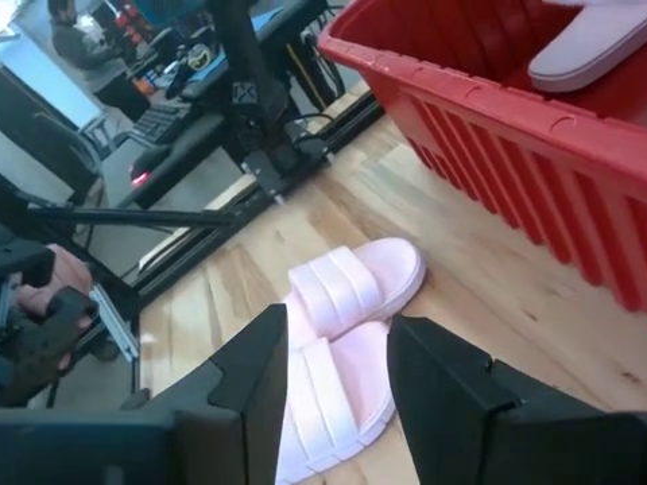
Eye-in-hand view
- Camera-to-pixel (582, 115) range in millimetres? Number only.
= 188
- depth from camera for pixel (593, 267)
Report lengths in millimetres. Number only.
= 318
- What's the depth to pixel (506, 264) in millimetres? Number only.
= 403
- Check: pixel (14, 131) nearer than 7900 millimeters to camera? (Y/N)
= Y
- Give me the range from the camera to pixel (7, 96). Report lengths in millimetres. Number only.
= 3347
